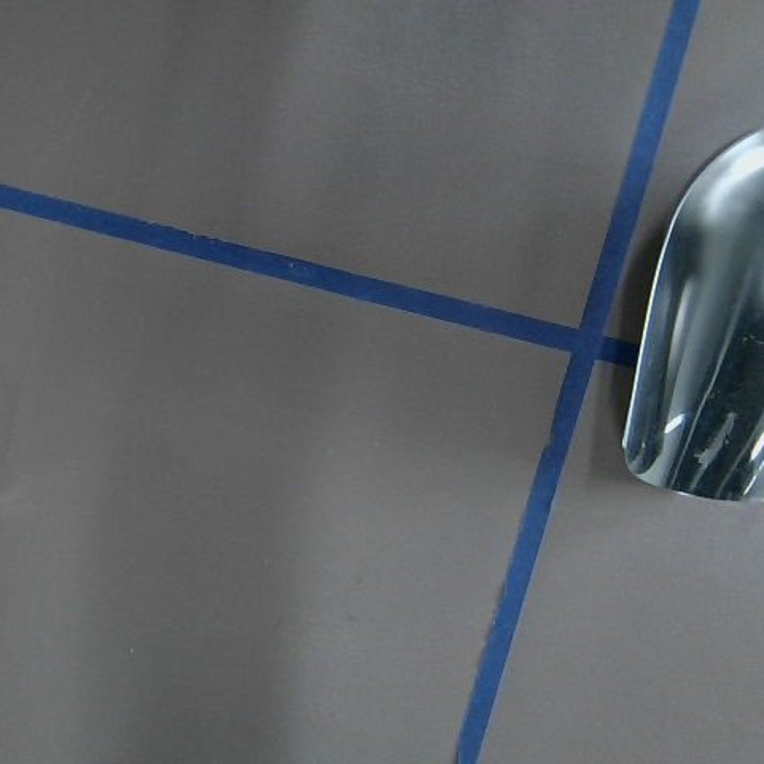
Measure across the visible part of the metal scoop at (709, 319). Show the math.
Real size ≈ 12.9 cm
Endpoints: (709, 161), (709, 497)
Size in pixels = 497 − 161 = 336 px
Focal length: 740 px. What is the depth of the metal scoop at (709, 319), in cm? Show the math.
Depth = focal length × real size ÷ size in pixels = 740 × 12.9 ÷ 336 = 28.4 cm
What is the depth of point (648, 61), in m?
0.296
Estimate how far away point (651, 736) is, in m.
0.311
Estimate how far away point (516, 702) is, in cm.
31.5
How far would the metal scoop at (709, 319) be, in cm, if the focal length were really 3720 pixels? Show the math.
Depth = focal length × real size ÷ size in pixels = 3720 × 12.9 ÷ 336 = 142.8 cm
